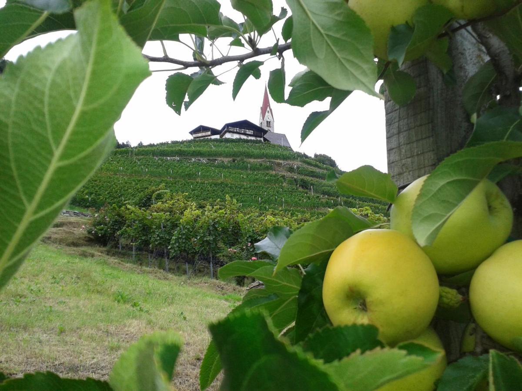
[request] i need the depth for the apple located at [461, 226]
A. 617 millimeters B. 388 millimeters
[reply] B. 388 millimeters
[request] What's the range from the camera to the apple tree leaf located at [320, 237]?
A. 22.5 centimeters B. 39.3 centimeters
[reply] B. 39.3 centimeters
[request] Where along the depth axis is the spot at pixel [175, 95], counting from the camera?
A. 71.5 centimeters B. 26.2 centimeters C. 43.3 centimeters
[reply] C. 43.3 centimeters
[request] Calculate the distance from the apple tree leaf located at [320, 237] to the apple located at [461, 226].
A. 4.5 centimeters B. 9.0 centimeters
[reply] B. 9.0 centimeters
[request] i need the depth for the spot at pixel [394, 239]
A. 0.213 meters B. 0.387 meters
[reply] B. 0.387 meters
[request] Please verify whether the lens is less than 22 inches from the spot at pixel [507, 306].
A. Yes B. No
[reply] A. Yes
